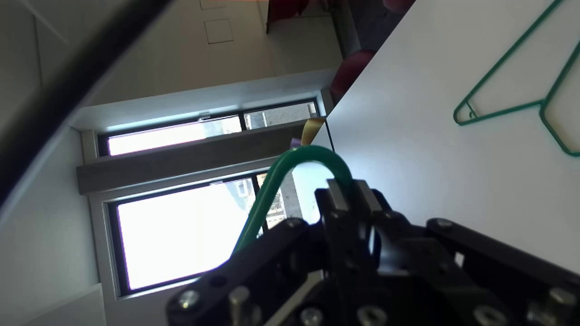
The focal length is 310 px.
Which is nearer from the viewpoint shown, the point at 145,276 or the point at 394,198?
the point at 394,198

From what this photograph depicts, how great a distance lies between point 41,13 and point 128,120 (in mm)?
1183

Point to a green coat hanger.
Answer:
(272,188)

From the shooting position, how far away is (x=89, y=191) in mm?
3154

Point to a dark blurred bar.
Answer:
[82, 86]

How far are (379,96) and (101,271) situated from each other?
3.330 meters

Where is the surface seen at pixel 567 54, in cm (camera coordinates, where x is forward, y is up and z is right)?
(49.8, 17.4, 45.2)

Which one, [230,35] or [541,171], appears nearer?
[541,171]

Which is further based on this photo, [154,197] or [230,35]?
[154,197]

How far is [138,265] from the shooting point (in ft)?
11.048

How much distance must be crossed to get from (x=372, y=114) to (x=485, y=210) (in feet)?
1.883

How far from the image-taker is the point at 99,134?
3565 millimetres

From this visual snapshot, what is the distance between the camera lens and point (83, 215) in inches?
123.08

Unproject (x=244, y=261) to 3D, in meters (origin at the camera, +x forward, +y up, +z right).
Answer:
(0.101, -0.032, -0.013)

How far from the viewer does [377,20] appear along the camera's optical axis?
2491 millimetres

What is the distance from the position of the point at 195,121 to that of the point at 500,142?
11.419 feet

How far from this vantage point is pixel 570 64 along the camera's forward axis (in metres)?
0.499

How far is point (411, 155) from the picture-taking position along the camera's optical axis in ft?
3.305

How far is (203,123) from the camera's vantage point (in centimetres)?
378.2
